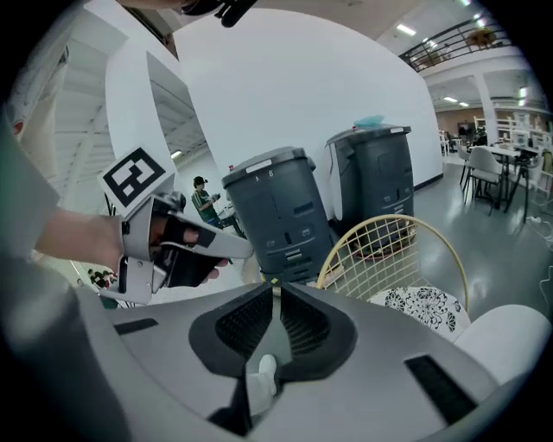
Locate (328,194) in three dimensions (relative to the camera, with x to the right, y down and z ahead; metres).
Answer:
(0.584, -0.289, 1.394)

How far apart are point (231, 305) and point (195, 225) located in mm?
85

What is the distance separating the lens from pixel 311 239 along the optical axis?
0.820 meters

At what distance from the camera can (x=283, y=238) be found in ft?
2.665

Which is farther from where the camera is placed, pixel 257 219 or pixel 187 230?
pixel 257 219

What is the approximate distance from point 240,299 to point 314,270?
95.1cm

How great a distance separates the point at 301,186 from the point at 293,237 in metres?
0.321

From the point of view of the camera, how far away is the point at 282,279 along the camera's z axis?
93.7cm

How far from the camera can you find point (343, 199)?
1.117m

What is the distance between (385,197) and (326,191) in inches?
26.21

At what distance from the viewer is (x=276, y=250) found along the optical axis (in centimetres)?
84.6

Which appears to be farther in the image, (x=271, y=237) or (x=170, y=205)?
(x=271, y=237)

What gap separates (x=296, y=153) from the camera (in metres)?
0.635

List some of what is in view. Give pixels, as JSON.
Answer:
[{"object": "chair", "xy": [407, 257]}]

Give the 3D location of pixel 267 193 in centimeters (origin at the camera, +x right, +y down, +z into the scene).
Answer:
(-5.2, -14.7, 70.9)

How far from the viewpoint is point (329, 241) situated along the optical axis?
0.885m

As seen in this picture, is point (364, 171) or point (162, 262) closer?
point (162, 262)

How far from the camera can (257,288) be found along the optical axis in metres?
0.095
